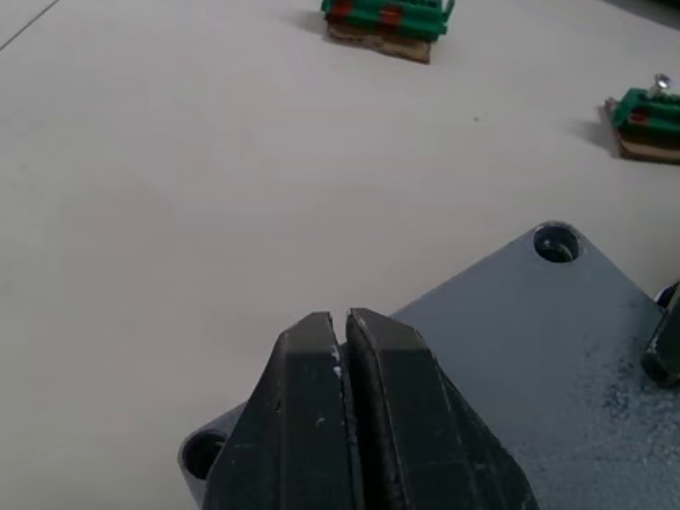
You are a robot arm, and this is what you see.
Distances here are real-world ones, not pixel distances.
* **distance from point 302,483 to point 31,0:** 23.5 centimetres
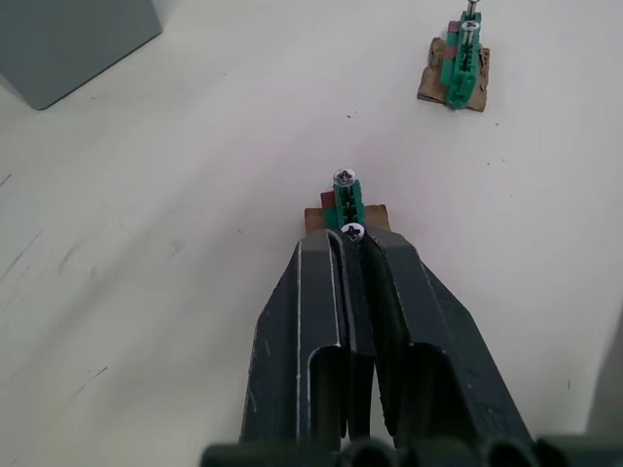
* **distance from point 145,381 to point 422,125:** 11.9 centimetres
